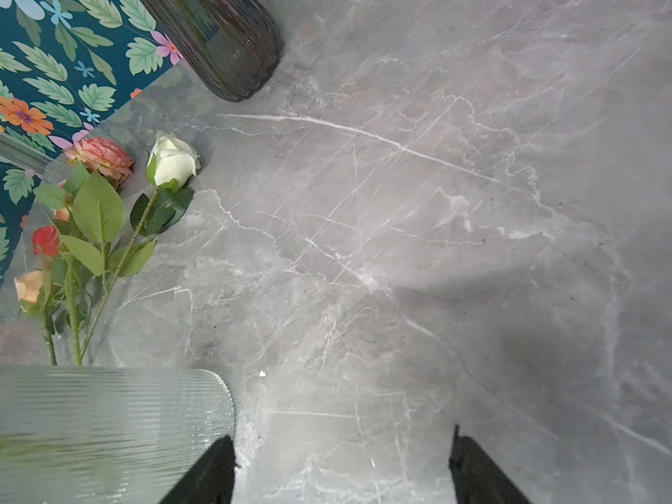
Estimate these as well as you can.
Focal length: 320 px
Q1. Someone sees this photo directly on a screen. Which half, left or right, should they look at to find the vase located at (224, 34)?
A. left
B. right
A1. A.

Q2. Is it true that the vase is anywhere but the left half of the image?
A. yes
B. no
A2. B.

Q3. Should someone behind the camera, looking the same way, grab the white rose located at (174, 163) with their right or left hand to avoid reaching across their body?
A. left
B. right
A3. A.

